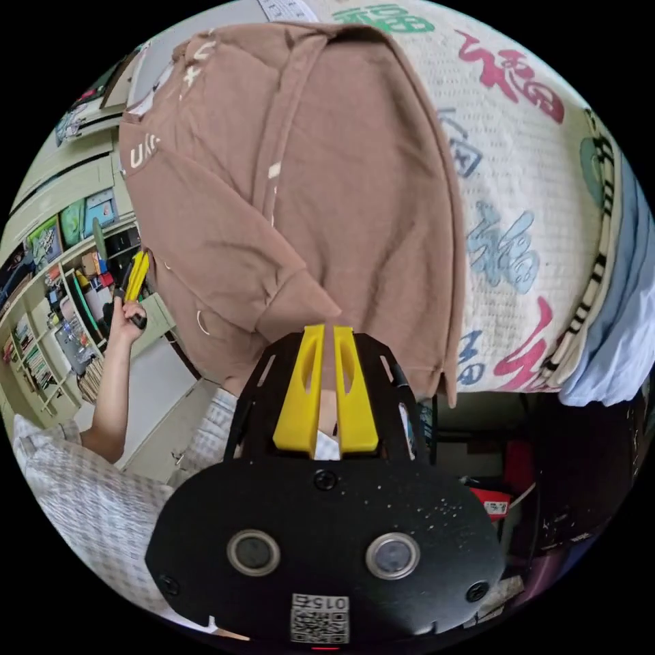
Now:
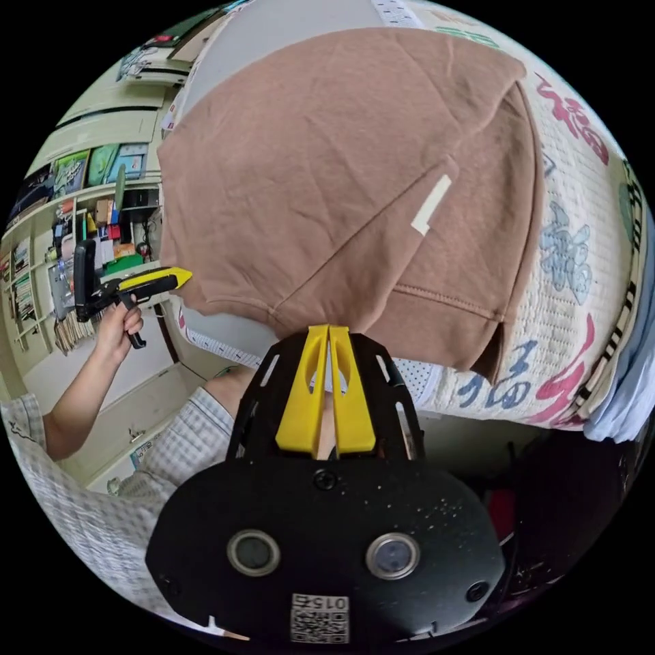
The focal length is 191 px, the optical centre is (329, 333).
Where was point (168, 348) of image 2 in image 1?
[189, 368]
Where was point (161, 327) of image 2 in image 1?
[177, 351]
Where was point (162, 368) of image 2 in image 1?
[187, 388]
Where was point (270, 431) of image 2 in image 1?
[267, 431]
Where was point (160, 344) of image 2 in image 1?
[181, 367]
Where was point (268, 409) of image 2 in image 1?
on the gripper
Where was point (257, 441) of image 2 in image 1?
on the gripper
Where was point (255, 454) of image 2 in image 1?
on the gripper
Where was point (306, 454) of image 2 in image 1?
on the gripper
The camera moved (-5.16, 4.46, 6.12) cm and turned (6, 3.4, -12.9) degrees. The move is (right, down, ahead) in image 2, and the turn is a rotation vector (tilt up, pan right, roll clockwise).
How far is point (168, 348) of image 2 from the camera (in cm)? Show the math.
Match in image 1: (189, 368)
Lens distortion: too large to triangulate
Depth: about 193.9 cm
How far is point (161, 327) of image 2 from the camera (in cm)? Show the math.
Match in image 1: (177, 351)
Lens distortion: too large to triangulate
Depth: about 179.9 cm
